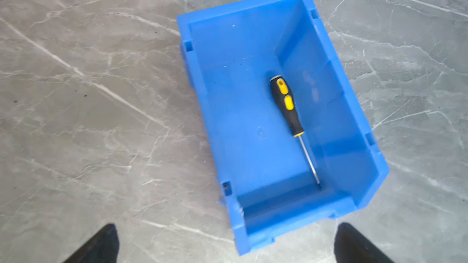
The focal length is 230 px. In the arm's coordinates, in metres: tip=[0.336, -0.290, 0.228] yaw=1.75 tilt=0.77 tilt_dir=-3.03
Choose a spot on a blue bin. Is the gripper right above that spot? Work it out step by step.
Blue bin: at (257, 38)
Spot straight below the gripper: (217, 202)
Error right in the image ≈ 0.050 m
Error up in the image ≈ 0.197 m
Image right, in the arm's axes = (cos(yaw), sin(yaw)) = (cos(1.75), sin(1.75)) = (-0.178, 0.984)
Image up, in the arm's axes = (-sin(yaw), cos(yaw)) = (-0.984, -0.178)
Move = error right * image right + error up * image up = 0.050 * (-0.178, 0.984) + 0.197 * (-0.984, -0.178) = (-0.203, 0.014) m
Goal = tip + move = (0.336, -0.290) + (-0.203, 0.014) = (0.133, -0.276) m
Distance to move = sqrt((-0.203)^2 + 0.014^2) = 0.203 m
Lined up (within 0.02 m)? 0.203 >= 0.02, so no
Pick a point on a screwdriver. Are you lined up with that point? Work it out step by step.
Screwdriver: at (281, 93)
Spot straight below the gripper: (217, 202)
Error right in the image ≈ 0.087 m
Error up in the image ≈ 0.135 m
Image right, in the arm's axes = (cos(yaw), sin(yaw)) = (cos(1.75), sin(1.75)) = (-0.178, 0.984)
Image up, in the arm's axes = (-sin(yaw), cos(yaw)) = (-0.984, -0.178)
Move = error right * image right + error up * image up = 0.087 * (-0.178, 0.984) + 0.135 * (-0.984, -0.178) = (-0.148, 0.062) m
Goal = tip + move = (0.336, -0.290) + (-0.148, 0.062) = (0.188, -0.228) m
Distance to move = sqrt((-0.148)^2 + 0.062^2) = 0.160 m
Lined up (within 0.02 m)? 0.160 >= 0.02, so no
